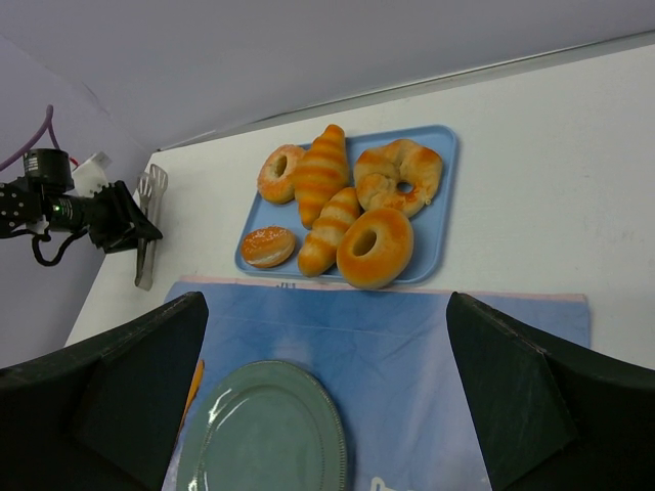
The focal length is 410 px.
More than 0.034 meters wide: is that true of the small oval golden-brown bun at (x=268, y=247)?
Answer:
Yep.
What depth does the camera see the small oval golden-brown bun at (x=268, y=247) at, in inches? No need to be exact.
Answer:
21 inches.
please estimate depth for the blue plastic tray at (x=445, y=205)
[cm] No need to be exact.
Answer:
47 centimeters.
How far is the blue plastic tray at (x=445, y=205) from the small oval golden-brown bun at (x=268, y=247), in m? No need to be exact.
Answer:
0.23 meters.
